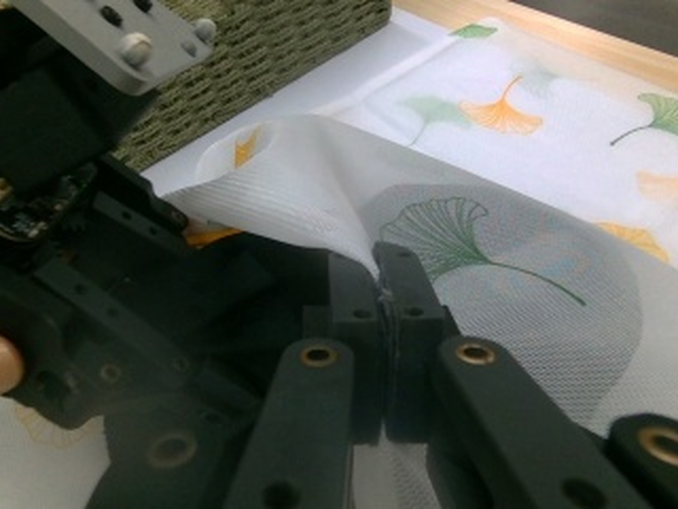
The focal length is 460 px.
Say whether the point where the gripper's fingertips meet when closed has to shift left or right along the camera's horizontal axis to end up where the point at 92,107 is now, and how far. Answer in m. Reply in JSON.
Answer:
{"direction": "left", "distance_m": 0.062}

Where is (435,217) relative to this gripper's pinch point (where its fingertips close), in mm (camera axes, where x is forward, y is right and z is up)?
(107, 39, 24)

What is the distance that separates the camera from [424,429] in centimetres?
8.3

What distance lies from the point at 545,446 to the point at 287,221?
0.301 feet

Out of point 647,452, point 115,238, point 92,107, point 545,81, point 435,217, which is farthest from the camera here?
point 545,81

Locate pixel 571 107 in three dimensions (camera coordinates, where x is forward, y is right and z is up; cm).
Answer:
(31.0, 15.6, 9.9)

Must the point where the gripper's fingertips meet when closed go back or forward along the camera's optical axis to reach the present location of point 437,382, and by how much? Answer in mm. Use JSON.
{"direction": "back", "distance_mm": 39}

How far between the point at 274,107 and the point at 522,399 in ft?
1.04

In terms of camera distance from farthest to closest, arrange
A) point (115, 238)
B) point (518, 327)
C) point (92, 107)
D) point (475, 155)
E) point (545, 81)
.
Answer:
point (545, 81) > point (475, 155) > point (518, 327) > point (115, 238) > point (92, 107)

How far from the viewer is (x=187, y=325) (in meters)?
0.12

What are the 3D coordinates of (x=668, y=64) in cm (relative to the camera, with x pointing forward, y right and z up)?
(32.7, 23.3, 13.4)

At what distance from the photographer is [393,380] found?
3.28 inches

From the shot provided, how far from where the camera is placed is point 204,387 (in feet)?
0.32

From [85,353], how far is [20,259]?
0.03m

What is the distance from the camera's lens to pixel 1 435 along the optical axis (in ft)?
0.70

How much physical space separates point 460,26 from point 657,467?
0.39 meters

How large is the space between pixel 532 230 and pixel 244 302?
6.02 inches

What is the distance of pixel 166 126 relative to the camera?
12.19 inches

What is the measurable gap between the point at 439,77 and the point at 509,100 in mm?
54

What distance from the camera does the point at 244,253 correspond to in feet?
0.47

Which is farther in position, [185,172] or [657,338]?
[185,172]

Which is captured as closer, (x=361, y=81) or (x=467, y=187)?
(x=467, y=187)

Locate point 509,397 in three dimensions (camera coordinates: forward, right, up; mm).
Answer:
(63, 23, -19)

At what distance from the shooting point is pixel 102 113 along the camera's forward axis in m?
0.10

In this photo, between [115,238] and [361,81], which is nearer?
[115,238]

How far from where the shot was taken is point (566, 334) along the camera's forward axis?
195 mm

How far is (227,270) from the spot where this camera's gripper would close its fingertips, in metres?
0.05
